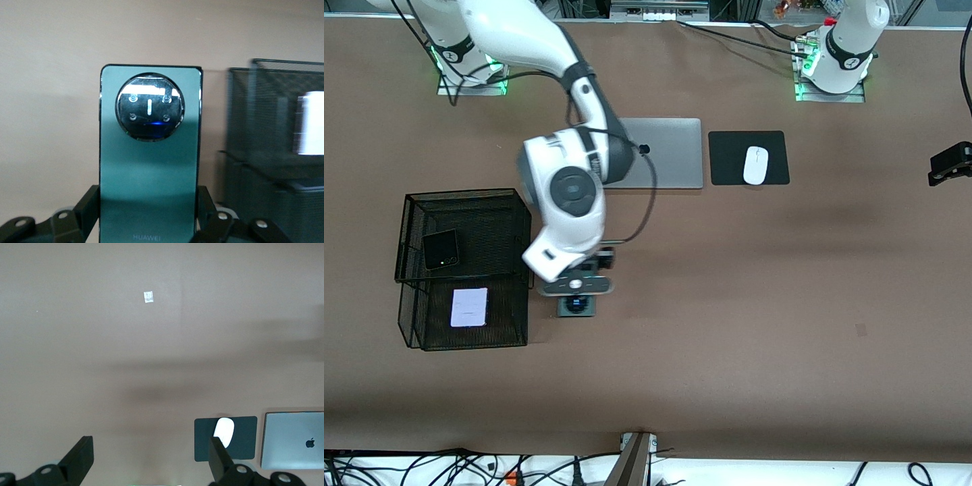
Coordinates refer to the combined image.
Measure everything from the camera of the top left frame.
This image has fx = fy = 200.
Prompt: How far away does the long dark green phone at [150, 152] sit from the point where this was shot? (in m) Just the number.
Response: 0.136

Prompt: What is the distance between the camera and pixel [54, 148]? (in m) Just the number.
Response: 0.287

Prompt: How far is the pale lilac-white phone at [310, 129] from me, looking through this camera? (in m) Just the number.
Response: 0.254

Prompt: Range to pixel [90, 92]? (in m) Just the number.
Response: 0.288

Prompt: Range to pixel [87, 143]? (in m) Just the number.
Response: 0.293

